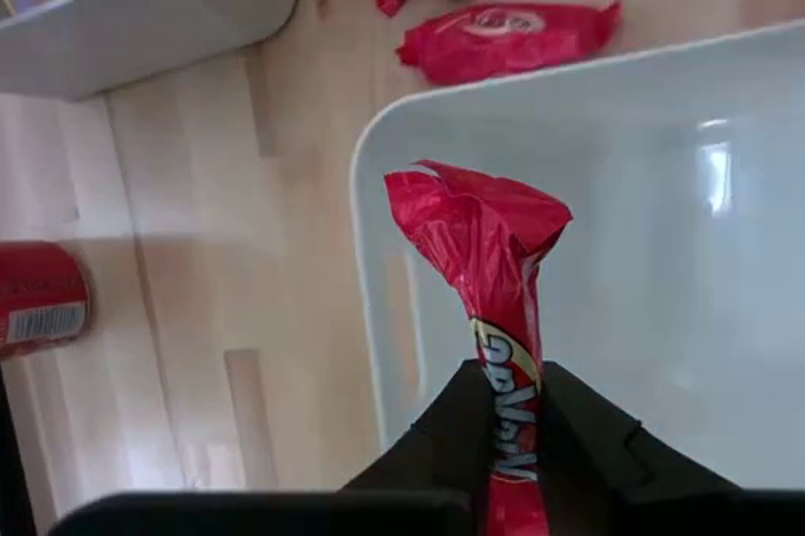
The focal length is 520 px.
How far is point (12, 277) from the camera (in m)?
0.262
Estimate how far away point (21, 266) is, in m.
0.270
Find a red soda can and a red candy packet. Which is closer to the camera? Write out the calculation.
Red soda can: pixel (18, 290), depth ≈ 26.2 cm
Red candy packet: pixel (480, 223), depth ≈ 8.9 cm
Comparison: 8.9 < 26.2
Closer to the camera: red candy packet
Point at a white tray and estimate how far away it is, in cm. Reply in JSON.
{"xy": [751, 157], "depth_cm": 19.5}
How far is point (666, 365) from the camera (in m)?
0.214
